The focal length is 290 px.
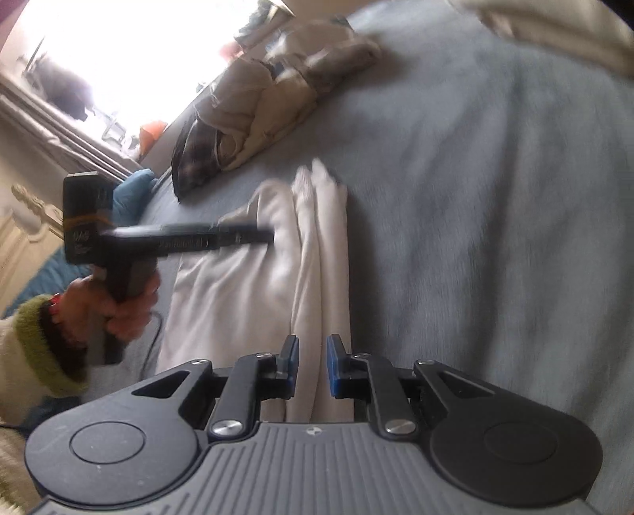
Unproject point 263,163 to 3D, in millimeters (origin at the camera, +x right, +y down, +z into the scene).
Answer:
(-79, -174, 432)

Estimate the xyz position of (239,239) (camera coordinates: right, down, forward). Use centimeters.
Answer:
(-6.3, -3.2, 24.4)

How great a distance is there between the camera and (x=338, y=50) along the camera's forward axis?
0.36m

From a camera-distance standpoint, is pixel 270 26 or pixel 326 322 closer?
pixel 326 322

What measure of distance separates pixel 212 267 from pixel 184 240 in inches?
4.47

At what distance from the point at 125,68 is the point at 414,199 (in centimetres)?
264.2

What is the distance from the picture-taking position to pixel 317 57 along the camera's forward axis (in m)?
0.39

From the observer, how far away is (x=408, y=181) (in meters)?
0.23

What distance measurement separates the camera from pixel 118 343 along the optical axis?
0.807 feet

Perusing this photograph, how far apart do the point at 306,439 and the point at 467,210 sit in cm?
18.5

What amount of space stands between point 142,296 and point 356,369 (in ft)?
0.76

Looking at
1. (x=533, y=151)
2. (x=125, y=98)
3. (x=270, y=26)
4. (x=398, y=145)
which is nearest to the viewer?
(x=533, y=151)

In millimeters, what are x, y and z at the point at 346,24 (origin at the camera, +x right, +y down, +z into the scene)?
(74, -598, 515)

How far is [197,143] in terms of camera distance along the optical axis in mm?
532

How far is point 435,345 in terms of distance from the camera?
159 mm

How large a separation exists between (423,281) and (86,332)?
0.31 m

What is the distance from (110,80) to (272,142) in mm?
2389

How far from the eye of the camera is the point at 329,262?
0.22m

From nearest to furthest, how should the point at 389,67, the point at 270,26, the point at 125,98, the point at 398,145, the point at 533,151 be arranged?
the point at 533,151 → the point at 398,145 → the point at 389,67 → the point at 270,26 → the point at 125,98

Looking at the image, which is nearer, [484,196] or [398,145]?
[484,196]

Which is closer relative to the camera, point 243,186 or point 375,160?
point 375,160

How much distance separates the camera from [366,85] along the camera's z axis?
1.208 ft

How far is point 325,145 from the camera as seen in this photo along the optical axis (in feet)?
1.12
